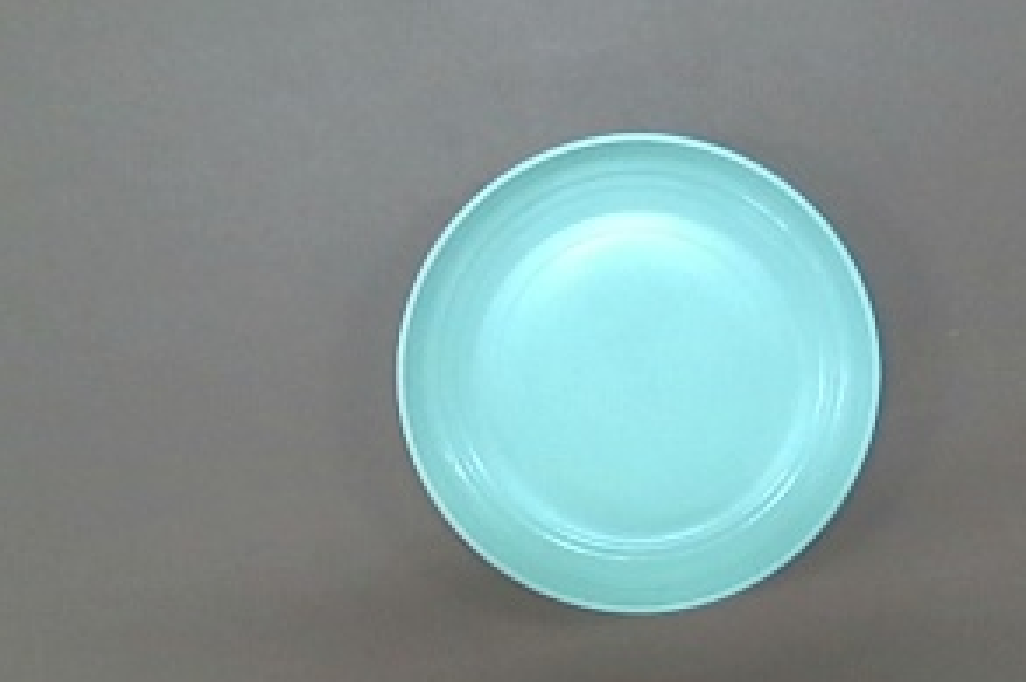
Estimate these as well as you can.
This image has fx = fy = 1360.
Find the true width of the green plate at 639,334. 0.195 metres.
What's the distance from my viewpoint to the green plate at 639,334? 0.573 metres.
